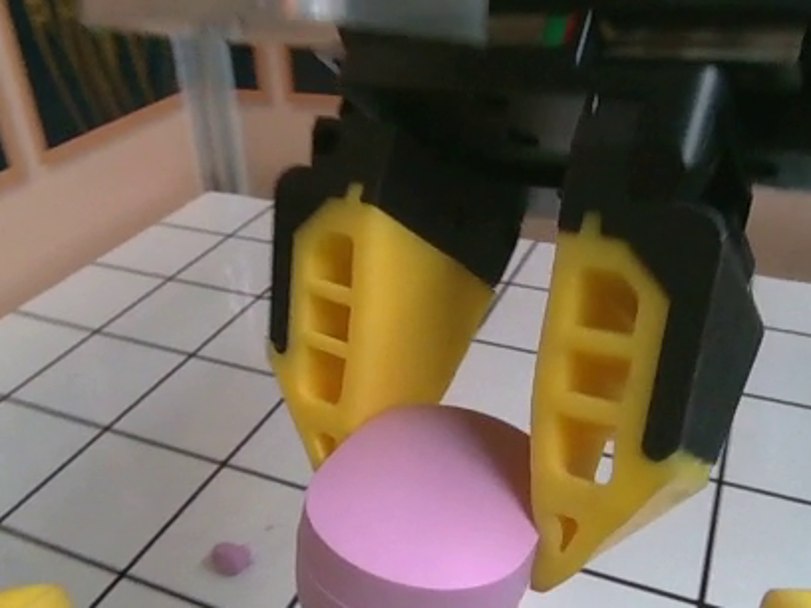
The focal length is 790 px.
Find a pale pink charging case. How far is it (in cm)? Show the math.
Location: (414, 535)
Opposite edges: (299, 543), (535, 543)
Size in pixels = 535 - 299 = 236 px
Actual size: about 3.9 cm
Distance from the camera = focal length * actual size / size in pixels = 790 * 3.9 / 236 = 13.1 cm
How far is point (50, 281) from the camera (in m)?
0.76
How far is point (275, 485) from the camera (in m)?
0.50
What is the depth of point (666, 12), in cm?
12.0
